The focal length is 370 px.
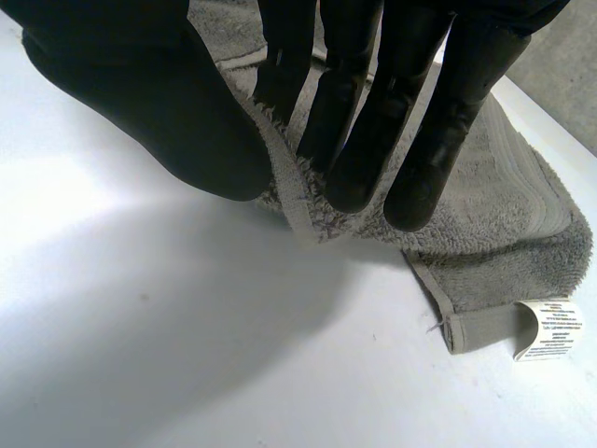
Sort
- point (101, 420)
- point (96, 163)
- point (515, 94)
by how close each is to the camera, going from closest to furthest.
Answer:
point (101, 420) < point (96, 163) < point (515, 94)

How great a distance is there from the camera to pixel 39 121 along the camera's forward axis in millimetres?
168

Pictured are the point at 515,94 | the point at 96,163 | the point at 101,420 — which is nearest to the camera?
the point at 101,420

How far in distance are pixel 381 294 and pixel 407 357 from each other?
0.032m

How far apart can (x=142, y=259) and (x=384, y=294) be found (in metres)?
0.117

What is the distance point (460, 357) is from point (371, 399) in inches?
2.35

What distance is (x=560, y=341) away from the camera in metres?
0.210

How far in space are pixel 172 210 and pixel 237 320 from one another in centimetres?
5.8

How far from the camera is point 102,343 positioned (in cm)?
13.1

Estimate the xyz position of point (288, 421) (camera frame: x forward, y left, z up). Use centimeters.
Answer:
(14.0, 0.2, -7.7)

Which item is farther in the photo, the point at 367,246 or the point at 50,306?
the point at 367,246

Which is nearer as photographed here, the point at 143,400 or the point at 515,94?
the point at 143,400

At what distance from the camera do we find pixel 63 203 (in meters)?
0.152

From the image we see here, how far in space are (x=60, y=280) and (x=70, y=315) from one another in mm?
15

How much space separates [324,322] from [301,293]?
16mm

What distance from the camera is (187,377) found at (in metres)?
0.135

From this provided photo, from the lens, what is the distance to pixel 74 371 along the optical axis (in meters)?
0.124

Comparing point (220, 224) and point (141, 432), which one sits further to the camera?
point (220, 224)

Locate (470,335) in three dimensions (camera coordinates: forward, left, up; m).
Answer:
(0.193, -0.093, -0.061)

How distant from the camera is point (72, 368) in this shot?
0.124 m

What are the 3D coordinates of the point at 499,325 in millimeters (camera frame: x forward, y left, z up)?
(205, -115, -59)

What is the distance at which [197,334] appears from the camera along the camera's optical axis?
144mm

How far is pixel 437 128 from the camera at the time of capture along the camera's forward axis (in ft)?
0.370
